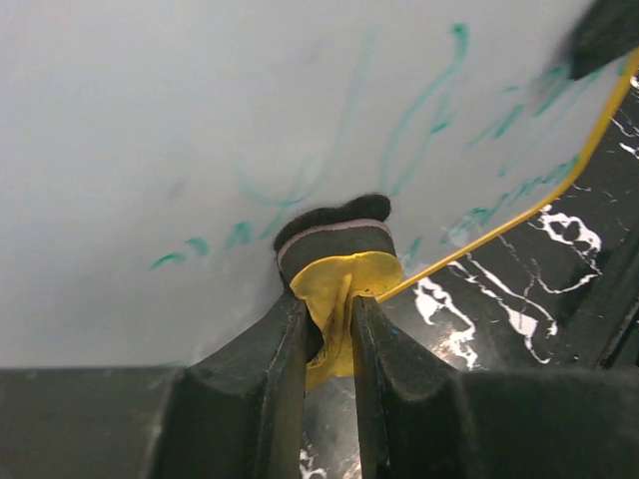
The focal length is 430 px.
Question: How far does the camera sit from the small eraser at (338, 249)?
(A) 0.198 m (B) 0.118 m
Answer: B

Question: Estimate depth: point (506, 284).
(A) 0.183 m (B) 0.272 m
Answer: B

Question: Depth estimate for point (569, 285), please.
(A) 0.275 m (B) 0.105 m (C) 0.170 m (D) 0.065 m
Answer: A

